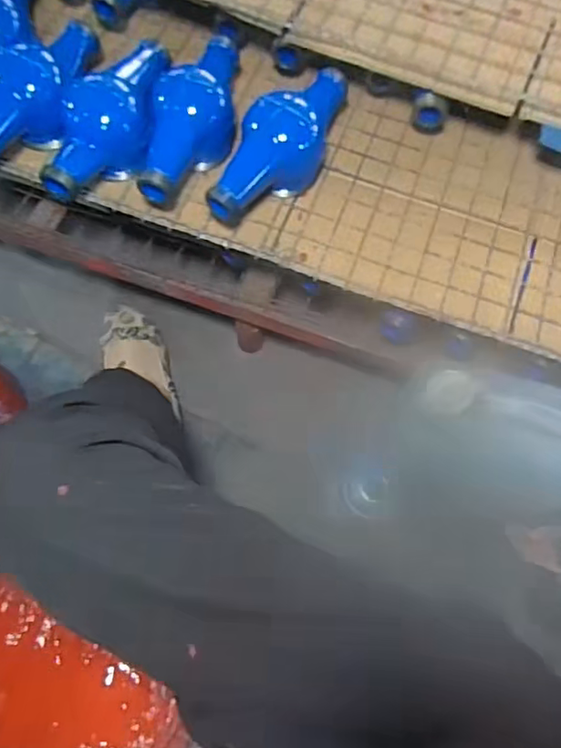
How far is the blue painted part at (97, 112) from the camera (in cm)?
64.5
